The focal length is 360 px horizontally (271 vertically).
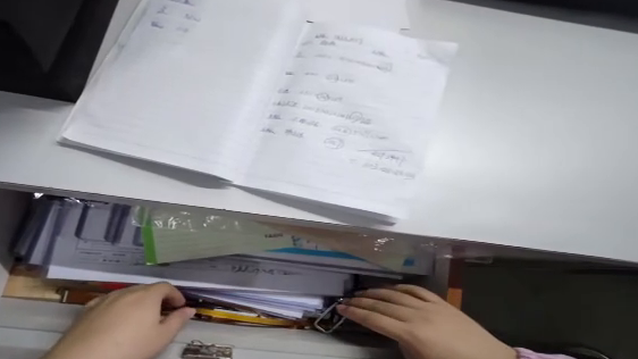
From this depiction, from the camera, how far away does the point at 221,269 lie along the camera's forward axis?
1.178 feet

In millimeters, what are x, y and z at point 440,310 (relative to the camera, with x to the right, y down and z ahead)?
(105, 152, 315)

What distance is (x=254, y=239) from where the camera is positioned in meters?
0.348

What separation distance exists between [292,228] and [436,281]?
170 millimetres

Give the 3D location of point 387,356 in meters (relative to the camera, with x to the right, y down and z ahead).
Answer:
(0.064, 0.222, 0.328)

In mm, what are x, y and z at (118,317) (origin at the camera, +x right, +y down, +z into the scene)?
(-141, 128, 225)

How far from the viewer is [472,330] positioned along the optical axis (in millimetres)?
305

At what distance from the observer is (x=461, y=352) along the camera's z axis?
11.16 inches

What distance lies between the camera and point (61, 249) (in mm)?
321

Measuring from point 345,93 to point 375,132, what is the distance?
0.157 ft

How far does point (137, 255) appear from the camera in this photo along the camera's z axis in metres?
0.340

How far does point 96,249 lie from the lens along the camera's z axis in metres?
0.331

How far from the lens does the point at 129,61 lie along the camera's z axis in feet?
0.898

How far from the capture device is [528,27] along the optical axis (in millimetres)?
401

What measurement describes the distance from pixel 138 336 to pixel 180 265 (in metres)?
0.131
